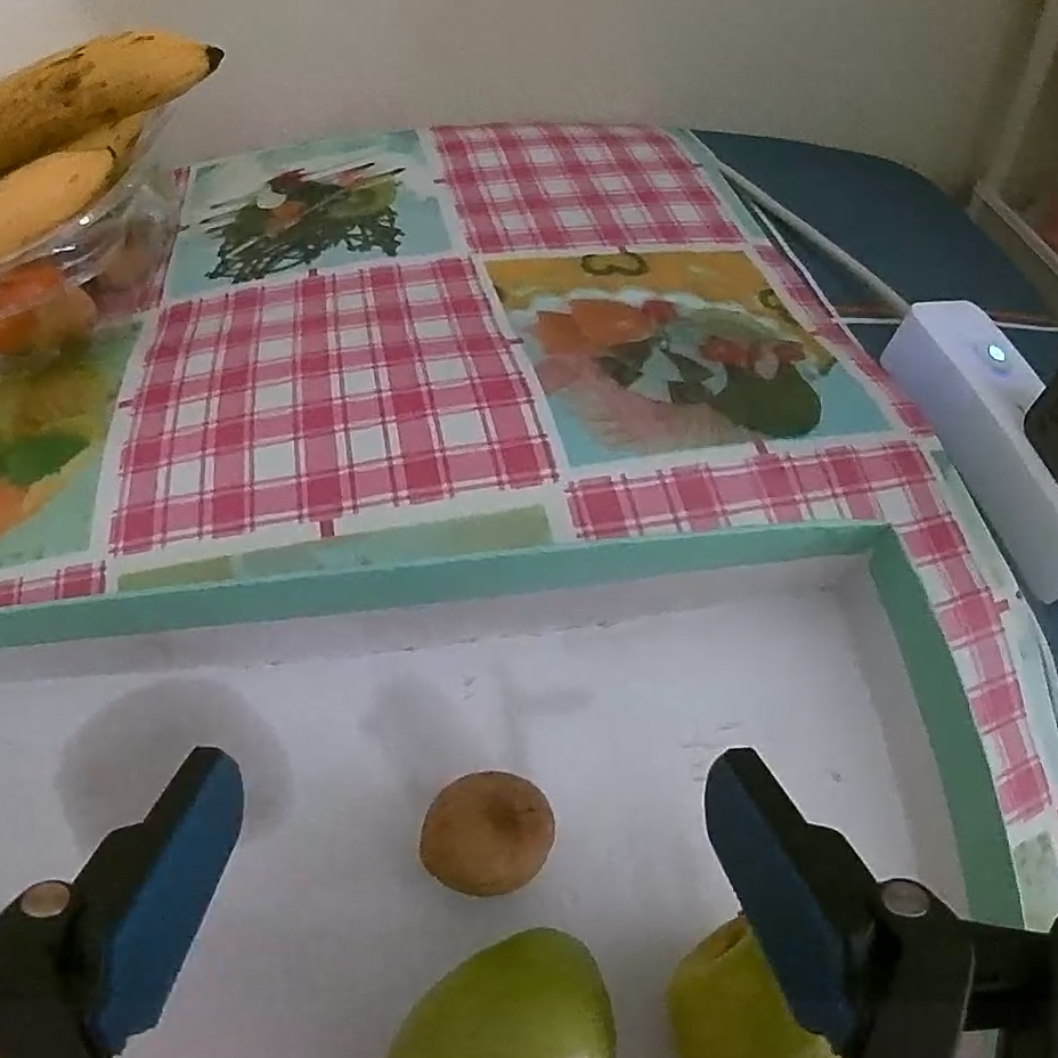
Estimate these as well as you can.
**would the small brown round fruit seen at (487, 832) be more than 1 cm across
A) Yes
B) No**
A

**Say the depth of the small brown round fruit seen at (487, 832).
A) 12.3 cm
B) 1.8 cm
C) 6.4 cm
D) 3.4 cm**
A

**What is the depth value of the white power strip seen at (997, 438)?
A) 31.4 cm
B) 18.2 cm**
B

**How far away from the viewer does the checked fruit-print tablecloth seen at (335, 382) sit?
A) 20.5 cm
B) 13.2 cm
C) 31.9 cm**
A

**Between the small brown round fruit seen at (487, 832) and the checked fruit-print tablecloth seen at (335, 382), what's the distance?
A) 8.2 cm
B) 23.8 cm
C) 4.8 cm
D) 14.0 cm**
D

